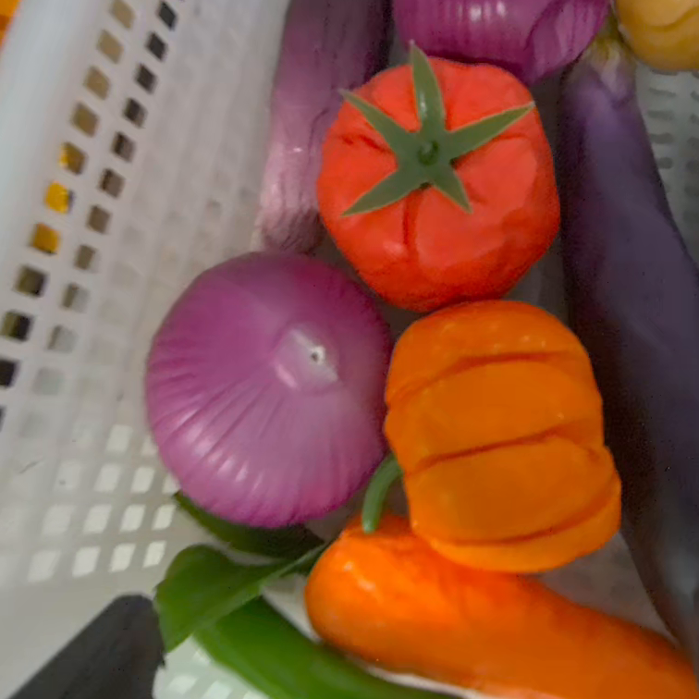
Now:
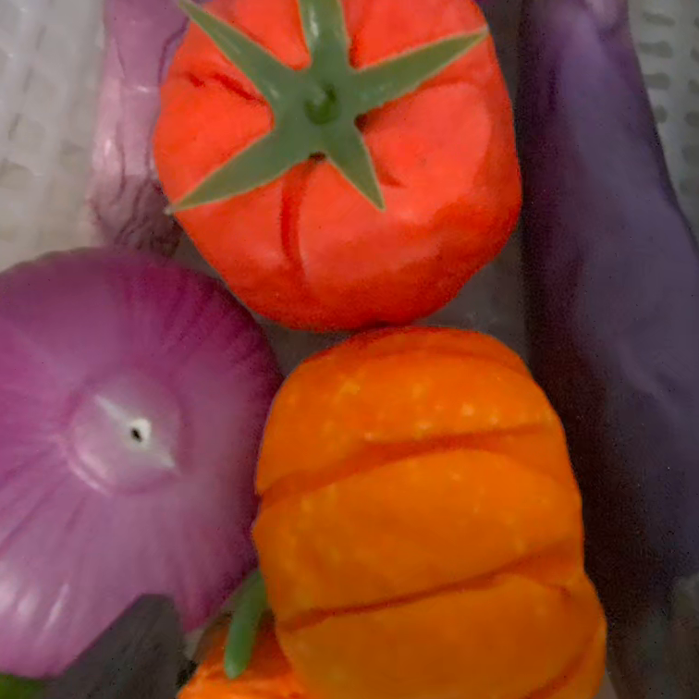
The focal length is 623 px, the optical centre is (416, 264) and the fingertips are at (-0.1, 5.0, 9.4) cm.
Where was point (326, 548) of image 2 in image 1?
[438, 417]
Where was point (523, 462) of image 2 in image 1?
[562, 370]
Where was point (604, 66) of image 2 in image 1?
[616, 126]
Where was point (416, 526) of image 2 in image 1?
[494, 402]
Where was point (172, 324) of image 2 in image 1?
[328, 297]
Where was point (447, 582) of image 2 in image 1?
[515, 437]
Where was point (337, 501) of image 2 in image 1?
[445, 388]
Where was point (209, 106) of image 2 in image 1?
[356, 156]
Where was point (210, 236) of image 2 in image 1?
[356, 237]
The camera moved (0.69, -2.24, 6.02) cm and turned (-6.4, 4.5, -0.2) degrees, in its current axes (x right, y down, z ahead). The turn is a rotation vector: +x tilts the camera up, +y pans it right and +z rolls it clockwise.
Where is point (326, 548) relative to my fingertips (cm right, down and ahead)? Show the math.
In image 1: (438, 417)
Lens distortion: small
Corrected for the turn = (438, 417) rotated by (6.4, -4.5, 0.2) degrees = (389, 345)
Shift in y = 345 − 548 = -203 px
Pixels from centre = 345 − 264 = 81 px
Depth = (focal length × move down − pixels from centre × move ahead) ÷ shift = (623 × (-2.24) − 81 × 6.02) ÷ (-203) = (-1395.52 − 487.62) ÷ (-203) = -1883.14 ÷ (-203) = 9.3 cm
Right of the camera ≈ -1.3 cm
Down from the camera ≈ 4.0 cm
From the fingertips = (right, down, depth) − fingertips = (-1.3, 4.0, 9.3) − (-0.1, 5.0, 9.4) = (-1.2, -1.0, -0.1) cm
Between the fingers? maybe
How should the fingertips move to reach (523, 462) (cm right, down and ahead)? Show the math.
In image 1: (562, 370)
Lens distortion: small
Corrected for the turn = (562, 370) rotated by (6.4, -4.5, 0.2) degrees = (509, 299)
Shift in y = 299 − 462 = -163 px
Pixels from centre = 299 − 264 = 35 px
Depth = (focal length × move down − pixels from centre × move ahead) ÷ shift = (623 × (-2.24) − 35 × 6.02) ÷ (-163) = (-1395.52 − 210.7) ÷ (-163) = -1606.22 ÷ (-163) = 9.9 cm
Right of the camera ≈ 1.7 cm
Down from the camera ≈ 2.9 cm
From the fingertips = (right, down, depth) − fingertips = (1.7, 2.9, 9.9) − (-0.1, 5.0, 9.4) = (1.8, -2.1, 0.5) cm
Between the fingers? maybe
